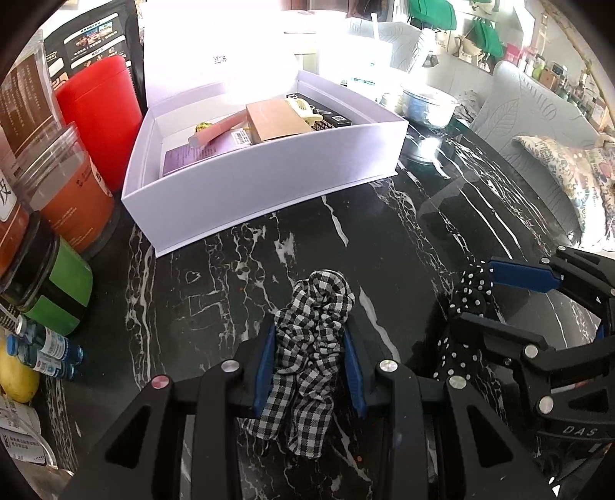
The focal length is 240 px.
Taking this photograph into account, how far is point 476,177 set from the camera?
0.222m

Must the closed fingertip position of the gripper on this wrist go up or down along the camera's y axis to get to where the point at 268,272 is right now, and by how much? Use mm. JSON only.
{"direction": "up", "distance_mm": 27}

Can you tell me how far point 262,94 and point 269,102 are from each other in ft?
0.325

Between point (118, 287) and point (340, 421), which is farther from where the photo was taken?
point (118, 287)

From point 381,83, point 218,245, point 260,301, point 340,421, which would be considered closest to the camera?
point 340,421

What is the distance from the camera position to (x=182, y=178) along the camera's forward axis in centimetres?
11.9

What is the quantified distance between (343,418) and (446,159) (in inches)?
11.46

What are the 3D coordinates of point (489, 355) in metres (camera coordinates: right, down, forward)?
(0.085, 0.044, 0.078)

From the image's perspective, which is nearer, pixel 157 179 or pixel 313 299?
pixel 313 299

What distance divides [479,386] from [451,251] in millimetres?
103

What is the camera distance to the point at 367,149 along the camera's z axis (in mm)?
168

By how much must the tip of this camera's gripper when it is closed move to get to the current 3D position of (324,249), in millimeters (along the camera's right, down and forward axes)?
(13, -42, 28)

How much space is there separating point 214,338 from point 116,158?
0.704 feet

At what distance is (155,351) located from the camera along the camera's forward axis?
4.57 inches

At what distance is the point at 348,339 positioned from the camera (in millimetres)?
96

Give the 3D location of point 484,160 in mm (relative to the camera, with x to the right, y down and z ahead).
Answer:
(263, -148, 252)

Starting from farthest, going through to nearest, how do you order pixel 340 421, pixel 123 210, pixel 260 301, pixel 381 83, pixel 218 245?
1. pixel 381 83
2. pixel 123 210
3. pixel 218 245
4. pixel 260 301
5. pixel 340 421

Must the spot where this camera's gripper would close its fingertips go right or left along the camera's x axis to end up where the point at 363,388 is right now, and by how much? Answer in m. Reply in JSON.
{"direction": "right", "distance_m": 0.020}

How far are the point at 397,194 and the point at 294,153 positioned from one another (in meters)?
0.101

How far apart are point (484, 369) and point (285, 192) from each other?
0.620ft

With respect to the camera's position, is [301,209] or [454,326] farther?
[301,209]

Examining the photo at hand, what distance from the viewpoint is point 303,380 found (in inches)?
3.83

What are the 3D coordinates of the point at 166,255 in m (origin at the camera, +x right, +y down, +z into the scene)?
(-0.104, -0.004, 0.154)

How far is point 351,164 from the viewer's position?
0.174 meters

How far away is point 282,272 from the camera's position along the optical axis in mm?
148

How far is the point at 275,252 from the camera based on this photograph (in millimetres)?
157

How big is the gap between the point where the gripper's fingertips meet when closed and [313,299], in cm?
2.7
